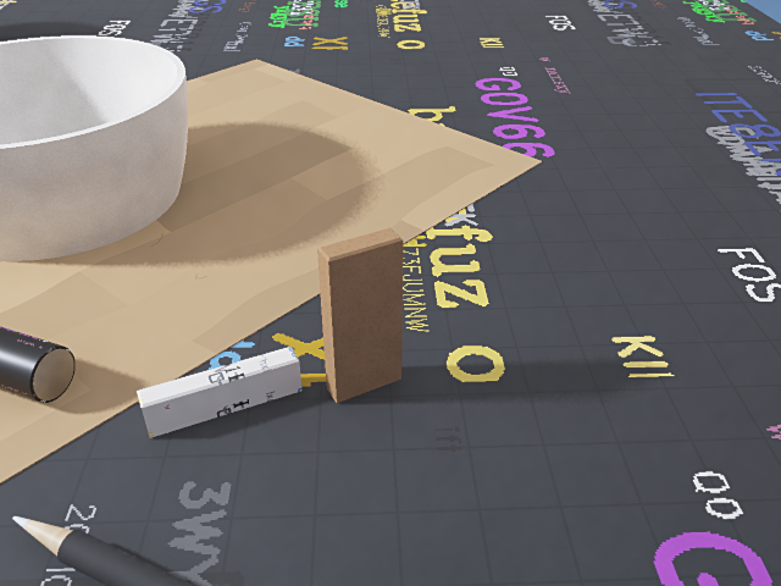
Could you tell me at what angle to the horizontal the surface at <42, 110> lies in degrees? 76 deg
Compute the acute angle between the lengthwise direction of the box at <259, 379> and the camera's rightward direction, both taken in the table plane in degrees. 25 deg
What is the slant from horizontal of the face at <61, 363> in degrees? 90 deg
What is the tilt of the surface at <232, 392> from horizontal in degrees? 90 deg
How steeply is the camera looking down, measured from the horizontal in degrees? 36 deg
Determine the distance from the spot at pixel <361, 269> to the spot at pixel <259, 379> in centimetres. 5.7 cm
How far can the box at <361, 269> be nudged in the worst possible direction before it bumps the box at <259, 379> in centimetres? 0.9 cm
